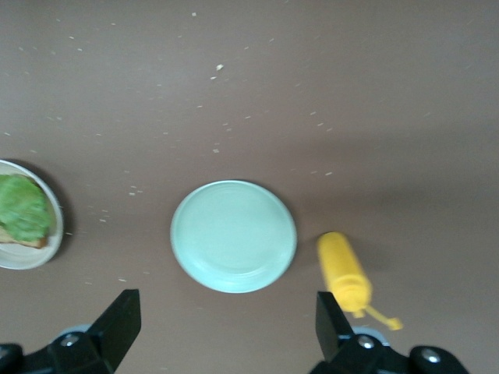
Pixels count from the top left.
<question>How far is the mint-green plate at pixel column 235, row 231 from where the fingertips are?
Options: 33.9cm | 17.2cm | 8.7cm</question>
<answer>33.9cm</answer>
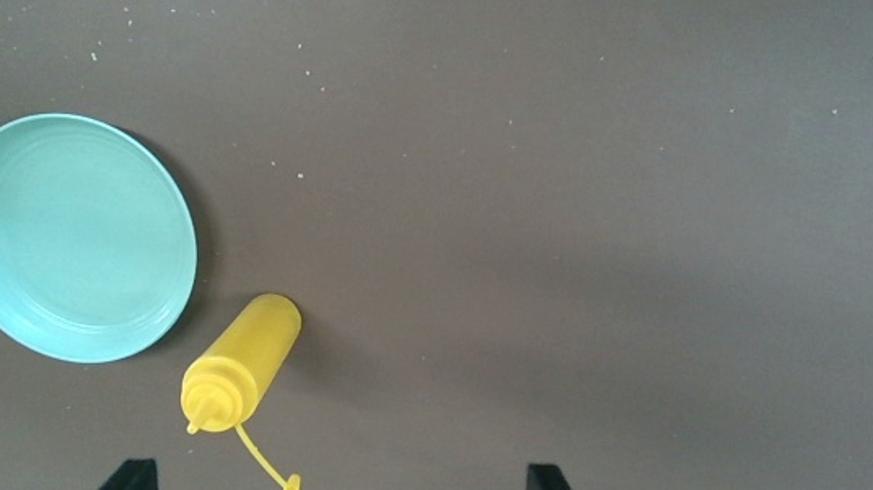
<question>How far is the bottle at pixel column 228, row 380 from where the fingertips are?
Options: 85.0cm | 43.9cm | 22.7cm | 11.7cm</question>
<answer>22.7cm</answer>
